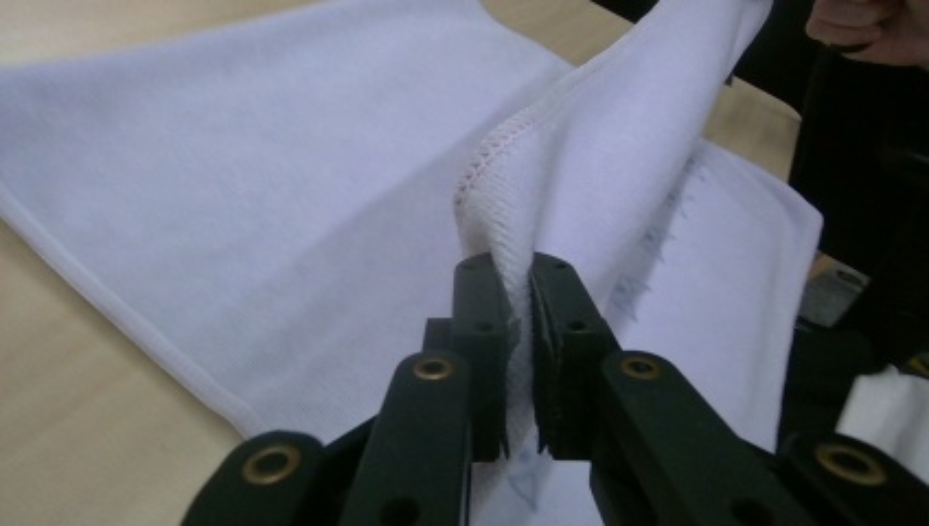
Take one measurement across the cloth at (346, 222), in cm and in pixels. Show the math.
True span ≈ 45.5 cm
Edges: (9, 222), (816, 222)
Span in the image = 816 − 9 = 807 px
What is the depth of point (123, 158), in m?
0.22
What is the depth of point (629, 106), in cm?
17.9
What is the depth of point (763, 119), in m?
0.45
